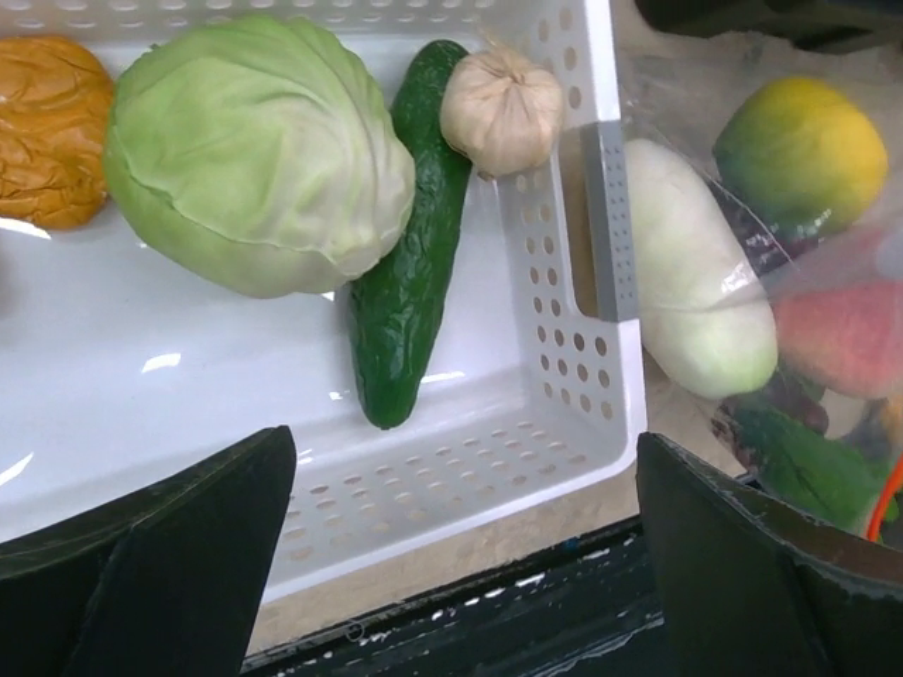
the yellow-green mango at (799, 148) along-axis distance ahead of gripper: 16.4 cm
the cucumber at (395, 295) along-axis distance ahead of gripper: 10.3 cm
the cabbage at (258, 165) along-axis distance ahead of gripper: 7.0 cm
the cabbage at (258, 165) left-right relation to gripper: Left
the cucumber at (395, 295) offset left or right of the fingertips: Left 3.3 cm
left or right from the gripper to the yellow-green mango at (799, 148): Right
